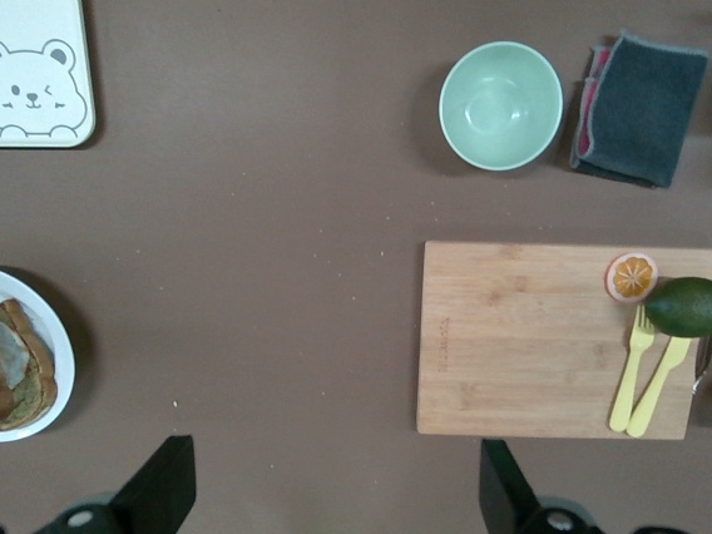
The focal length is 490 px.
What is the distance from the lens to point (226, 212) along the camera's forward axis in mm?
561

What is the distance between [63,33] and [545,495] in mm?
783

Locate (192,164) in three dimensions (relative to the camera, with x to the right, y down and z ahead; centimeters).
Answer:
(-18.3, -11.4, 55.2)

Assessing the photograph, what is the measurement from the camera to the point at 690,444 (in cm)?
58.5

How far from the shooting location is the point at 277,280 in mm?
573

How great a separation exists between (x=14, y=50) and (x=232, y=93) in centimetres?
23.6

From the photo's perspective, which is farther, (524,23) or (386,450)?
(386,450)

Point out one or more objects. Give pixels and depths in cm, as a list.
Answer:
- plate [54, 346]: 58.1 cm

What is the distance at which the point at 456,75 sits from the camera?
18.78 inches

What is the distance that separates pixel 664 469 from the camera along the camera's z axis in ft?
1.948

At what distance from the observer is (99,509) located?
0.369 feet

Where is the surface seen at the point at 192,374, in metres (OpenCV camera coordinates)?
(-0.202, 0.133, 0.605)

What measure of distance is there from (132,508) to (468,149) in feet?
1.495

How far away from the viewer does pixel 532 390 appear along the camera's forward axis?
0.570 meters

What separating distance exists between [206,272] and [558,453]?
19.24 inches

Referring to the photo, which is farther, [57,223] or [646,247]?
[57,223]

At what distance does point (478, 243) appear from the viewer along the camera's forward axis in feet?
1.766

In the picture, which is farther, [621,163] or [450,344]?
[450,344]
